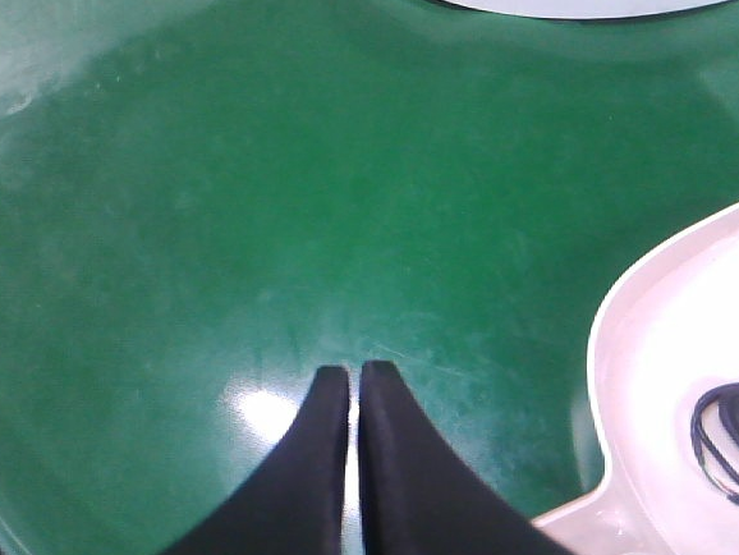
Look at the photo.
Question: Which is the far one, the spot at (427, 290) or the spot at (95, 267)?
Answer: The spot at (95, 267).

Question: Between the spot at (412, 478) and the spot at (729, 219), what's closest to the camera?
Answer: The spot at (412, 478).

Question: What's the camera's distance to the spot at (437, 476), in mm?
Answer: 80 millimeters.

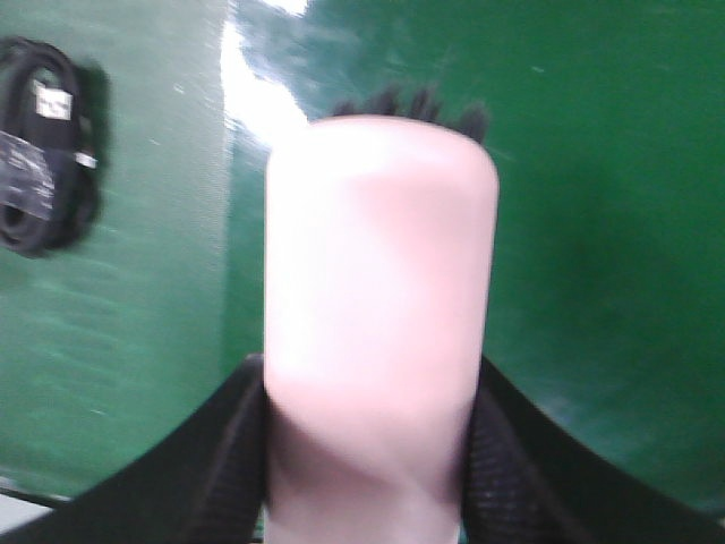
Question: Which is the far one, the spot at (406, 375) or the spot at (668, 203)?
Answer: The spot at (668, 203).

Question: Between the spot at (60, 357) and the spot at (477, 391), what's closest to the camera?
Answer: The spot at (477, 391).

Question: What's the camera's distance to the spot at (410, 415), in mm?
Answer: 94 millimeters.

